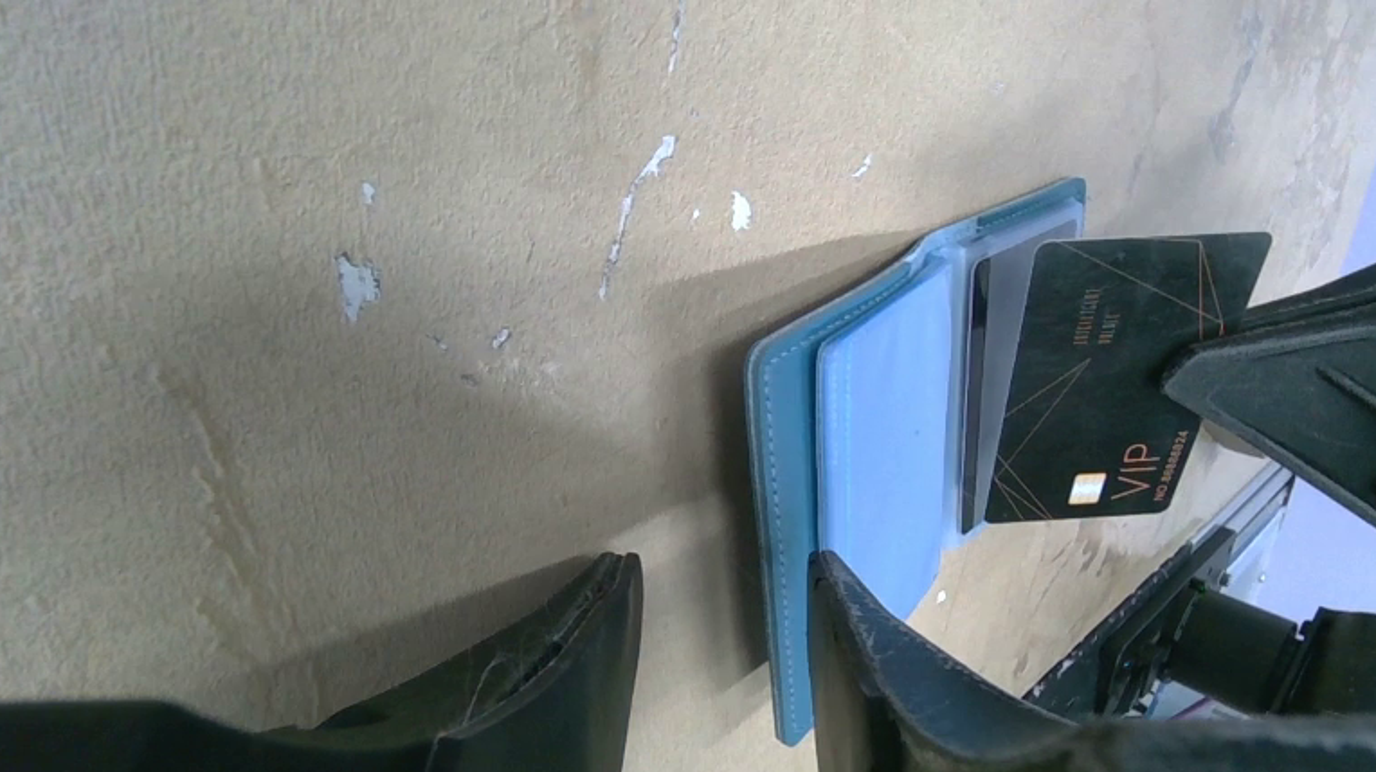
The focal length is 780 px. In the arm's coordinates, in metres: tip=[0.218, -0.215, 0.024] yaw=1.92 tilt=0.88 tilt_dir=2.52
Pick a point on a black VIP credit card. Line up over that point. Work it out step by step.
Black VIP credit card: at (1130, 297)
Going straight down, the gripper lands at: (660, 535)
Error right in the picture ≈ 0.105 m
Error up in the picture ≈ 0.042 m
Picture right, in the arm's axes = (cos(yaw), sin(yaw)) = (cos(1.92), sin(1.92)) = (-0.342, 0.940)
Picture up, in the arm's axes = (-sin(yaw), cos(yaw)) = (-0.940, -0.342)
Move = error right * picture right + error up * picture up = 0.105 * (-0.342, 0.940) + 0.042 * (-0.940, -0.342) = (-0.075, 0.084) m
New position = tip + move = (0.218, -0.215) + (-0.075, 0.084) = (0.143, -0.131) m
Distance to move = sqrt((-0.075)^2 + 0.084^2) = 0.113 m
Lined up before the move (within 0.02 m)? 0.113 >= 0.02, so no
